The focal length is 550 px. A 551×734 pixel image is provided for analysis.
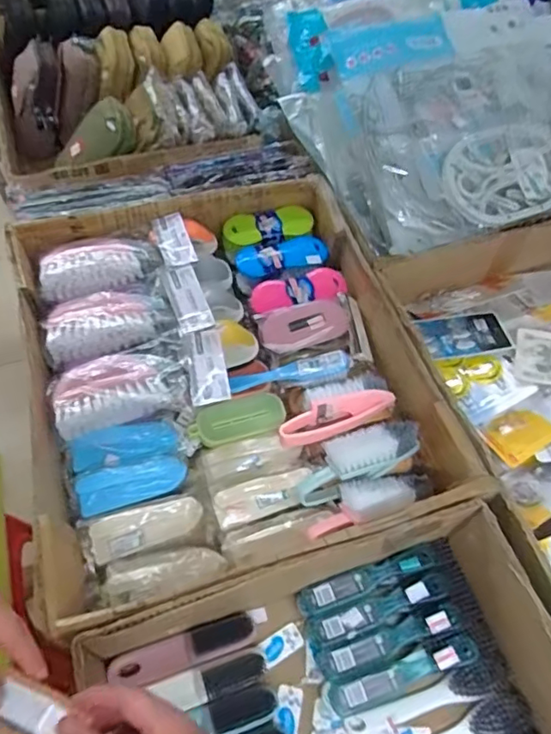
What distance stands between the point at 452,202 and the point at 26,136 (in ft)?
2.531

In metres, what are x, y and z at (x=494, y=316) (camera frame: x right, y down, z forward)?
(0.338, -0.077, 0.851)

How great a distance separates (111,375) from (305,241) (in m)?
0.386

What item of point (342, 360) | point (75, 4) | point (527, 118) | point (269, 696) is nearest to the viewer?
point (269, 696)

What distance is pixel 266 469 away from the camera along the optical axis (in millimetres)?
732

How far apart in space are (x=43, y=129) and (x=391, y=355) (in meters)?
0.761

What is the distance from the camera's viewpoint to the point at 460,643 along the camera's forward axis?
0.622 metres

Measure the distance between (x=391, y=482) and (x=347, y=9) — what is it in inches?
33.79

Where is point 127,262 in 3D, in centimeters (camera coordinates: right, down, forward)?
(-21.7, -15.3, 81.0)

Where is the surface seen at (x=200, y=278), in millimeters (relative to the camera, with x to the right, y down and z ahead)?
(-112, -133, 827)

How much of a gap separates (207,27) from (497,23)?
500 millimetres

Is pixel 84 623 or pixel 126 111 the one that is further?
pixel 126 111

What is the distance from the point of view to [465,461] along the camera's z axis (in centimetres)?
67.9

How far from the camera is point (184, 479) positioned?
728 millimetres

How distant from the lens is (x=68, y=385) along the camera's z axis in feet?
2.283

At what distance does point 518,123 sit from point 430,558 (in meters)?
0.662

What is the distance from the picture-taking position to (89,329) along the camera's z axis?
74.7 cm

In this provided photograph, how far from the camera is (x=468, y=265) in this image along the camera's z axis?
858 millimetres

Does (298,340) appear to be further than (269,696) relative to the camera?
Yes

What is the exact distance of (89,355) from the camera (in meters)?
0.766

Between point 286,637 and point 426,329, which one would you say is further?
point 426,329

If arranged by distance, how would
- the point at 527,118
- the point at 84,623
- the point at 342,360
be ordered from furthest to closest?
the point at 527,118 > the point at 342,360 > the point at 84,623

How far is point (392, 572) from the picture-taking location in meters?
0.661
